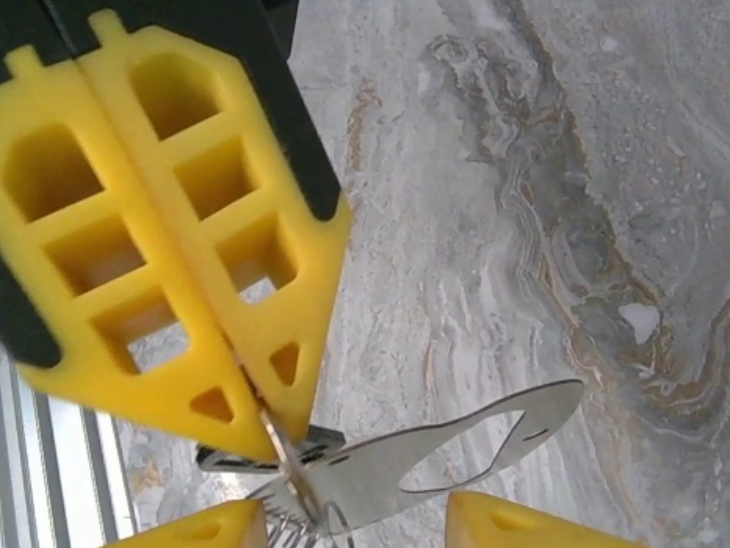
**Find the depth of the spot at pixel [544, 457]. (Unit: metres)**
0.300 metres

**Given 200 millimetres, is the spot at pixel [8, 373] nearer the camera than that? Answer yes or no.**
No

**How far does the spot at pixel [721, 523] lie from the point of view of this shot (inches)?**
10.8 inches

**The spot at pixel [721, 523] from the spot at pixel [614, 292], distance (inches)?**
4.7 inches

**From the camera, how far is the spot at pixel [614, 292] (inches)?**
12.8 inches

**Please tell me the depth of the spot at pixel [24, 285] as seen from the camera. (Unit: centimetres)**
7.6 centimetres

